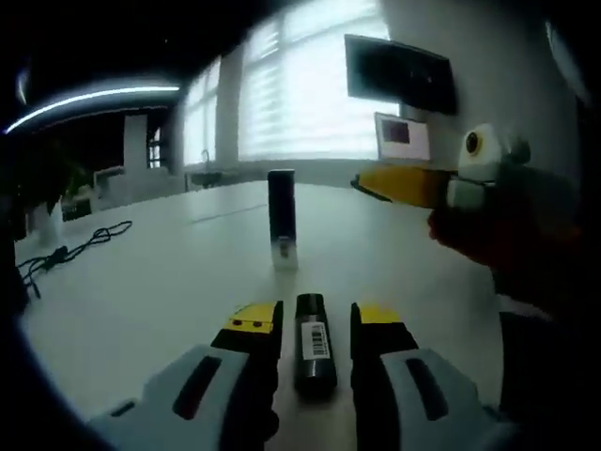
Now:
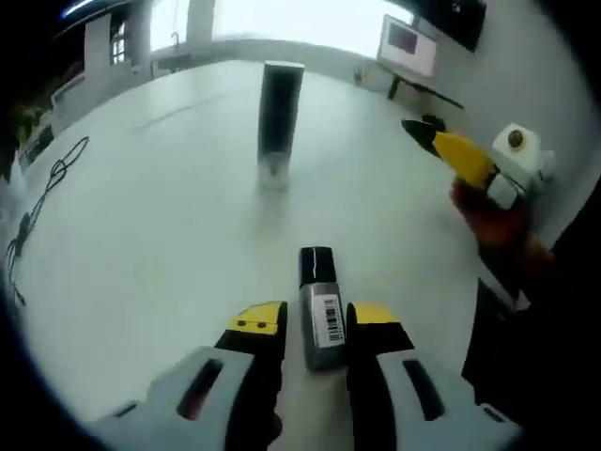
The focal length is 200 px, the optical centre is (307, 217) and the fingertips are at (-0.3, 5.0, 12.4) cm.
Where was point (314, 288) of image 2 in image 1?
[304, 319]
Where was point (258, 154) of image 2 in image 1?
[271, 242]
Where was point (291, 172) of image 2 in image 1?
[300, 252]
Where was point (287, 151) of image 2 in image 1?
[292, 236]
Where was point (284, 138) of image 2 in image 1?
[287, 225]
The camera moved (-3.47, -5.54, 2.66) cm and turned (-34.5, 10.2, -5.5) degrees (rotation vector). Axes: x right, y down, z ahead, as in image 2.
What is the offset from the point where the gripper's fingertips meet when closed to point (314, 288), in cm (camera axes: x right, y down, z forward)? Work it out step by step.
Same point in image 1: (304, 319)
Lens distortion: too large to triangulate
Depth by eye ~ 12.2 cm
Right of the camera ~ 0.5 cm
Down from the camera ~ 4.5 cm
From the fingertips = (right, down, depth) - fingertips = (0.5, 4.5, 12.2) - (-0.3, 5.0, 12.4) = (0.8, -0.5, -0.2) cm
Between the fingers? yes
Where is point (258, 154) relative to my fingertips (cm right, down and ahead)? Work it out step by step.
Same point in image 1: (271, 242)
Lens distortion: small
With the camera's turn undone = (271, 242) rotated by (34.5, -10.2, 5.5) degrees = (228, 104)
Shift in y = 104 - 154 = -50 px
Pixels from centre = 104 - 217 = -113 px
Depth = (focal length * move down - pixels from centre * move ahead) / shift = (200 * (-5.54) - (-113) * 2.66) / (-50) = (-1108 - (-300.58)) / (-50) = -807.42 / (-50) = 16.1 cm
Right of the camera ~ -4.2 cm
Down from the camera ~ -5.4 cm
From the fingertips = (right, down, depth) - fingertips = (-4.2, -5.4, 16.1) - (-0.3, 5.0, 12.4) = (-3.9, -10.4, 3.7) cm
Between the fingers? no
